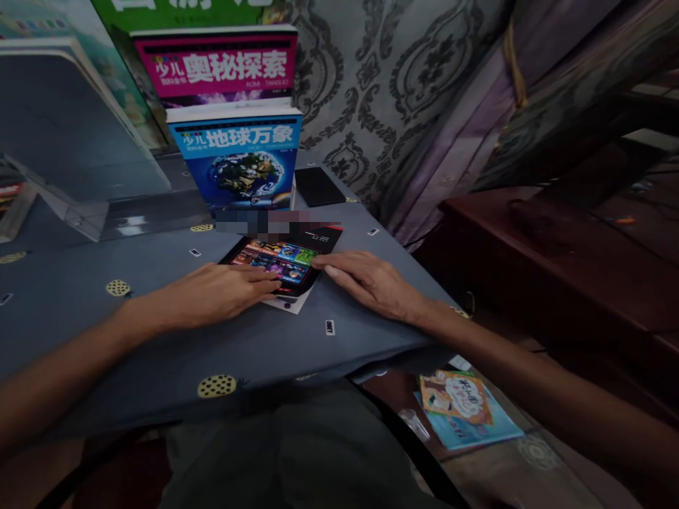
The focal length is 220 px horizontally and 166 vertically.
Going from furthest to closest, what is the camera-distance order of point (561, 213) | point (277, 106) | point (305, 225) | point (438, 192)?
1. point (438, 192)
2. point (561, 213)
3. point (305, 225)
4. point (277, 106)

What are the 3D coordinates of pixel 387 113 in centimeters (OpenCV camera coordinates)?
(12.0, -52.0, 68.9)

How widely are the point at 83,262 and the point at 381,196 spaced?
1.02 metres

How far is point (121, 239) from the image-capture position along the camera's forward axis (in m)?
0.29

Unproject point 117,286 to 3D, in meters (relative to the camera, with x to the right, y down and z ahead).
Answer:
(-0.314, 0.062, 0.244)

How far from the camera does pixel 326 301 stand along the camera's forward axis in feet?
0.99

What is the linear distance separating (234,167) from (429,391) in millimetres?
1162

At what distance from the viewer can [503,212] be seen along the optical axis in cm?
48.7

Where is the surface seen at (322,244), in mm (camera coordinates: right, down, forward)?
(-30, -21, 361)

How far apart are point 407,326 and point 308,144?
65.9 cm

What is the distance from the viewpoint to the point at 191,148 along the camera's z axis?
0.22 metres

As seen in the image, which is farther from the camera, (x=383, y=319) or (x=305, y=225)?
(x=305, y=225)

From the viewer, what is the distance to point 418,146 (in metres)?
0.85

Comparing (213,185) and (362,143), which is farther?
(362,143)

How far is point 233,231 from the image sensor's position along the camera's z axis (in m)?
0.35

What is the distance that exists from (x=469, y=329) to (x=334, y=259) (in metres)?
0.16

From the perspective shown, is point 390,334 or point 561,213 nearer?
point 390,334

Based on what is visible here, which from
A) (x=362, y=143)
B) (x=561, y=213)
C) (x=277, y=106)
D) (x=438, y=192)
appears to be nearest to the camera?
(x=277, y=106)

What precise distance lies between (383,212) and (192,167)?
0.91 meters

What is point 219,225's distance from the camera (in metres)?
0.36

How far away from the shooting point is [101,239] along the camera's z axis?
28.9 cm

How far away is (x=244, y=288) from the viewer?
0.20 m

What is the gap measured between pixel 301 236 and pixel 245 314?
18.3cm
